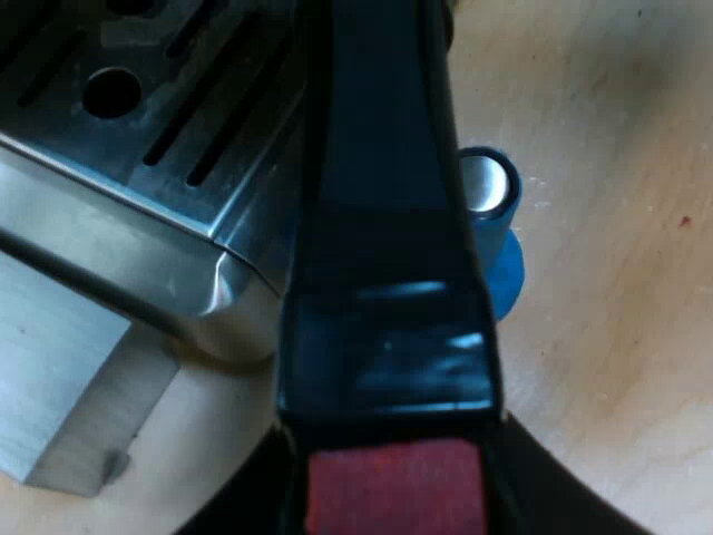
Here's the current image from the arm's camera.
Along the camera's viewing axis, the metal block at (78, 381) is 189 mm out.
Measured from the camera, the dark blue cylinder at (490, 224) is 189 mm away.
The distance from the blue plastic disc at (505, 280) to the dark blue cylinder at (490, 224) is 54 mm.
